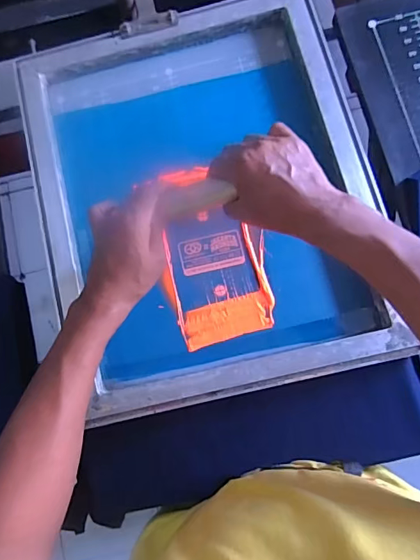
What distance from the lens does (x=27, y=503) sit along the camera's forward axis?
327 mm

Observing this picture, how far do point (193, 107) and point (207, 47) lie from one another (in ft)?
0.29

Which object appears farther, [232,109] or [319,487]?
[232,109]

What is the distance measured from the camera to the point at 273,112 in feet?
1.94

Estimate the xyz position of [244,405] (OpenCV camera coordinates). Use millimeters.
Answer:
(40, 164, 565)

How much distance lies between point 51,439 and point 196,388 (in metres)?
0.19

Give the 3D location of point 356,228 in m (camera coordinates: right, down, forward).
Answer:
(0.117, -0.041, 0.373)

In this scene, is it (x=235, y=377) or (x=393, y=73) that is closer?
(x=235, y=377)

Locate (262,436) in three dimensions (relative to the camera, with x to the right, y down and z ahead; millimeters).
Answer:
(63, 199, 555)

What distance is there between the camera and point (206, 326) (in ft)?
1.78

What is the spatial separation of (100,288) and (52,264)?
183mm

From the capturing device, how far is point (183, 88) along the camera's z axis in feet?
2.03

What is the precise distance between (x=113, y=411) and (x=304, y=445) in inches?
9.25

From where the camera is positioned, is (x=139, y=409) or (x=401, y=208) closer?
(x=139, y=409)

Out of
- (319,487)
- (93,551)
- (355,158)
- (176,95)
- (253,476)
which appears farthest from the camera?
(93,551)

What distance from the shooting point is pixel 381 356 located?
1.692 ft

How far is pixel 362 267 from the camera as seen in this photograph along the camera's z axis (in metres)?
0.38

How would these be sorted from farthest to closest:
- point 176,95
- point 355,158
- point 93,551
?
1. point 93,551
2. point 176,95
3. point 355,158

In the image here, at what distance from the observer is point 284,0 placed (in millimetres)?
612

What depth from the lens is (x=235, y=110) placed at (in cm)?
60.3

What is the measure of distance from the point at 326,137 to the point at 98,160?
29.9cm

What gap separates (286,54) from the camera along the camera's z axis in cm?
62.4

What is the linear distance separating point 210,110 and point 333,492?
0.48 m
